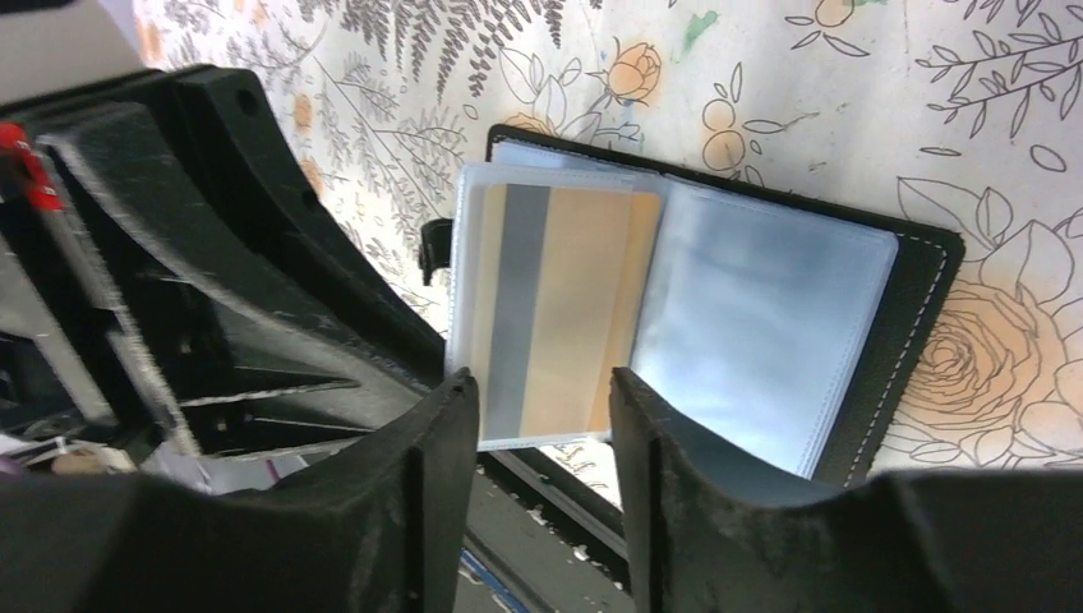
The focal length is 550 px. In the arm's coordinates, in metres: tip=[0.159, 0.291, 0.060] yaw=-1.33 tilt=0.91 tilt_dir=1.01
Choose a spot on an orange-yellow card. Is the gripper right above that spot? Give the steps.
Orange-yellow card: at (563, 313)
Spot straight below the gripper: (636, 340)
Offset right in the image ~ -0.013 m
Offset up in the image ~ 0.011 m
Image right, in the arm's axes = (cos(yaw), sin(yaw)) = (cos(-1.33), sin(-1.33)) = (0.238, -0.971)
Image up, in the arm's axes = (-sin(yaw), cos(yaw)) = (0.971, 0.238)
Move = offset right * image right + offset up * image up = -0.013 * (0.238, -0.971) + 0.011 * (0.971, 0.238) = (0.008, 0.015) m
Goal = tip + move = (0.159, 0.291) + (0.008, 0.015) = (0.167, 0.306) m
Distance to move = sqrt(0.008**2 + 0.015**2) = 0.017 m
Lined up (within 0.02 m)? 0.017 < 0.02, so yes
